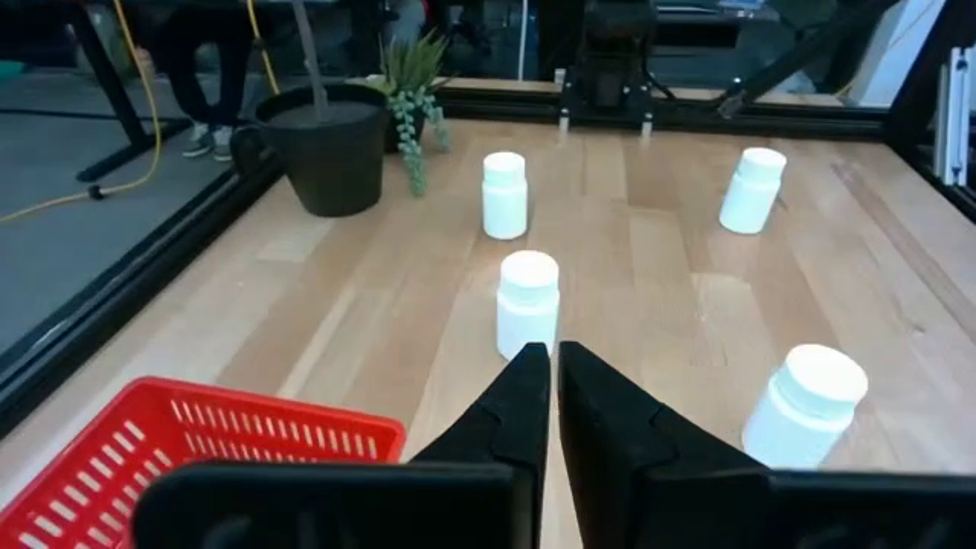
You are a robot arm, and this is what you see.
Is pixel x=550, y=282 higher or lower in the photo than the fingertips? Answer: In the photo, pixel x=550, y=282 appears higher than the fingertips.
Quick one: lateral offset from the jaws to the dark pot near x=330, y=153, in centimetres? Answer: My estimate is 15.2 centimetres to the left.
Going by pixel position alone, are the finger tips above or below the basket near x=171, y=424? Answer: In the camera image, the finger tips are above the basket near x=171, y=424.
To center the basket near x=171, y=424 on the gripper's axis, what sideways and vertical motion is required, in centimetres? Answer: Shift 18.3 centimetres to the left and 10.7 centimetres down.
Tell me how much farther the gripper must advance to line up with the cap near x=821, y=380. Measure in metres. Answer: Looks like 0.104 metres.
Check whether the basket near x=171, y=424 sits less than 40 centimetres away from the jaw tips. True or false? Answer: True
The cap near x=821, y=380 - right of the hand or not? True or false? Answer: True
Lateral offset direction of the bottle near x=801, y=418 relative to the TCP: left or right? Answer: Right, that's it.
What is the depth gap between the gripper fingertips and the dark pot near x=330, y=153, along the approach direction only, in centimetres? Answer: That'd be 34.0 centimetres.
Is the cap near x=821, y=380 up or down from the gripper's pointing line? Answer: For pointing at the cap near x=821, y=380, the required vertical shift in the gripper's own frame is down.
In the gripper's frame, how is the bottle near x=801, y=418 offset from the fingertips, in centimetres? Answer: Using the gripper's own axes, the move from the fingertips to the bottle near x=801, y=418 is 14.0 centimetres to the right, 9.0 centimetres down and 10.6 centimetres forward.
